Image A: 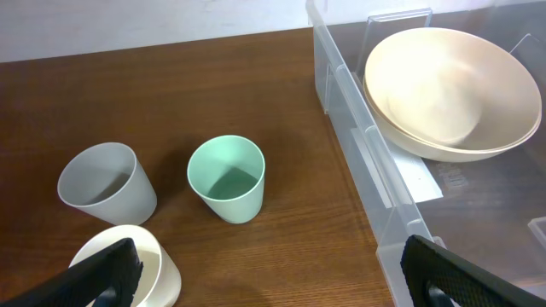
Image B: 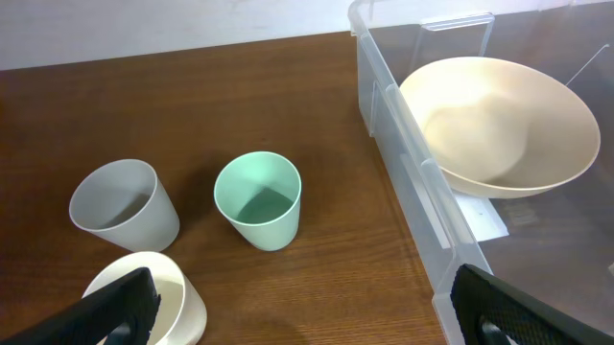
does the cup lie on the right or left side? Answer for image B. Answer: left
